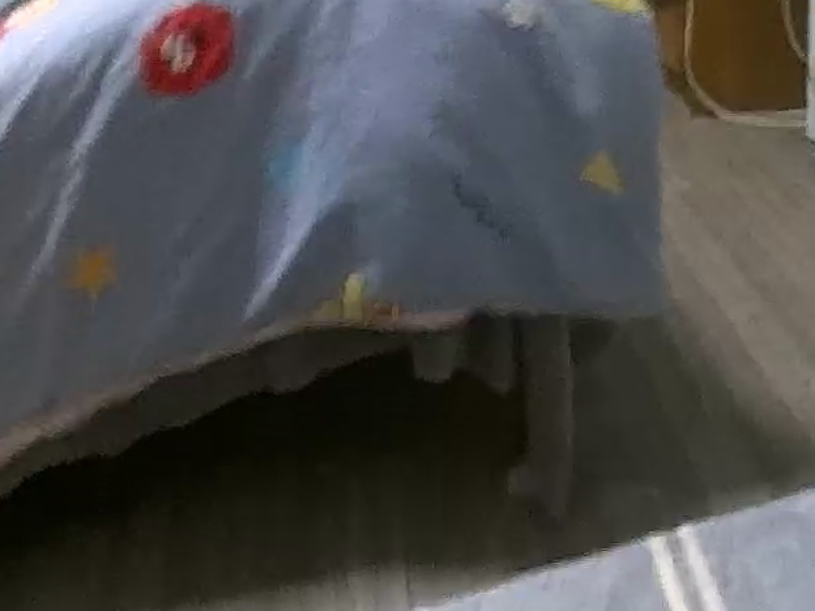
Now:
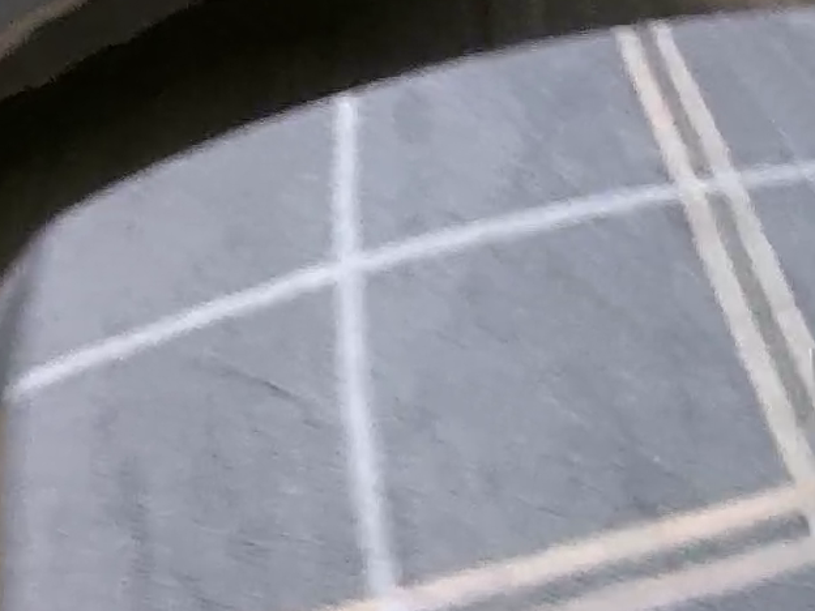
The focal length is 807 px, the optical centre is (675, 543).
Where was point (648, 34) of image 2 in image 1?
[676, 543]
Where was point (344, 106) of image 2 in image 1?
out of view
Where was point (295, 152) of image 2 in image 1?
out of view
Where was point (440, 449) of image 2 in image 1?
out of view
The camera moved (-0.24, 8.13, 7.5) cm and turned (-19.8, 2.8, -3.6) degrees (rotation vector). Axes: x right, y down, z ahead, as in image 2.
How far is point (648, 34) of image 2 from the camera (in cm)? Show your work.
Match in image 1: (676, 543)
Lens distortion: too large to triangulate
Depth by eye ≈ 29.0 cm
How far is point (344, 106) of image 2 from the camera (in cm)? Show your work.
Match in image 1: out of view, so can't triangulate
Depth by eye ≈ 26.8 cm
